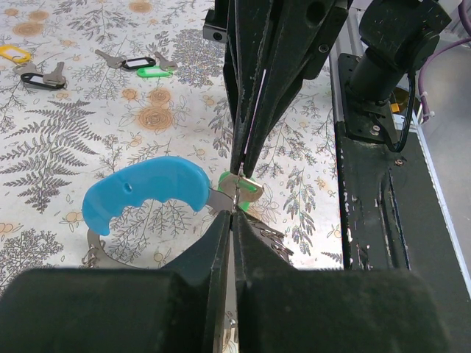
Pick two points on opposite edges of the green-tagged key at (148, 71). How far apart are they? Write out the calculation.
True size ≈ 4.6 cm
Endpoints: (137, 72), (170, 71)
Size in the image = sqrt((170 - 137)^2 + (72 - 71)^2) = 33 px
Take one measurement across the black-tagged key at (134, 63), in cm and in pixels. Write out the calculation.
True size ≈ 4.7 cm
Endpoints: (122, 65), (155, 61)
Size in the image = sqrt((155 - 122)^2 + (65 - 61)^2) = 33 px
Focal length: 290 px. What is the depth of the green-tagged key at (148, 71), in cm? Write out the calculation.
Depth = focal length * true size / size in the image = 290 * 4.6 / 33 = 40.4 cm
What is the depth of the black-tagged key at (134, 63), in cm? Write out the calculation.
Depth = focal length * true size / size in the image = 290 * 4.7 / 33 = 41.3 cm
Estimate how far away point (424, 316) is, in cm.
3.1
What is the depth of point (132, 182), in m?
0.176
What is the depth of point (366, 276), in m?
0.034
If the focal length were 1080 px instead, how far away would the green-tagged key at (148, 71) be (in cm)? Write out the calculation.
Depth = focal length * true size / size in the image = 1080 * 4.6 / 33 = 150.5 cm
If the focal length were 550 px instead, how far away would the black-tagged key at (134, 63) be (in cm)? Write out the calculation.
Depth = focal length * true size / size in the image = 550 * 4.7 / 33 = 78.3 cm
